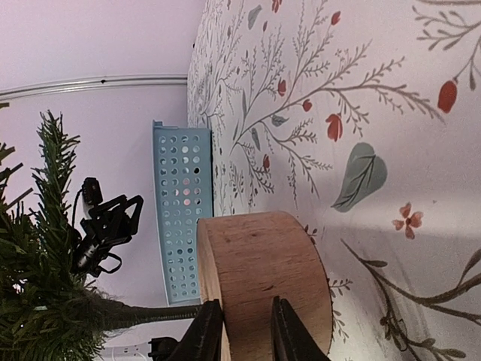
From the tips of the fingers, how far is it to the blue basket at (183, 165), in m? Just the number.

0.278

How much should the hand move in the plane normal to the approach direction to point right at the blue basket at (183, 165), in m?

left 0.082; down 0.043

